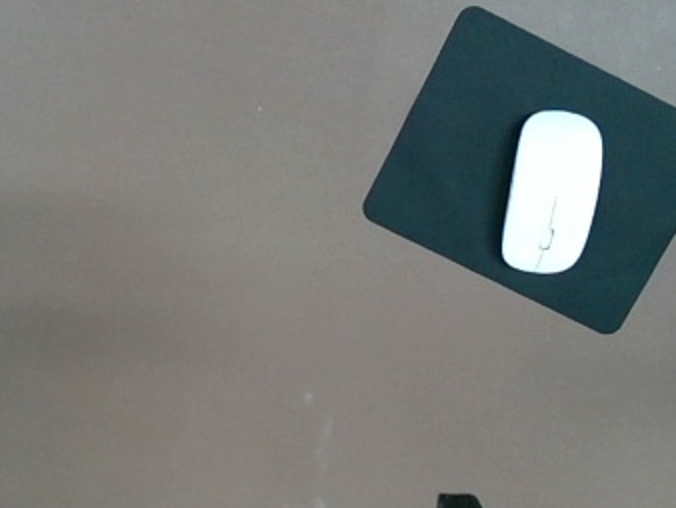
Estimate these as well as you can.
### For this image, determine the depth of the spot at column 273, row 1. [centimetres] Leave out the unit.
51.8

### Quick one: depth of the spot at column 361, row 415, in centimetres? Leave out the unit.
58.5

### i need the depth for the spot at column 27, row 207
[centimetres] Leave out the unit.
53.6

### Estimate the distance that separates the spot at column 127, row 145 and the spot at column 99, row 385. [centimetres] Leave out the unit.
18.1

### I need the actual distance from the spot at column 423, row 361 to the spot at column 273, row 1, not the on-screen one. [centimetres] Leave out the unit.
27.8

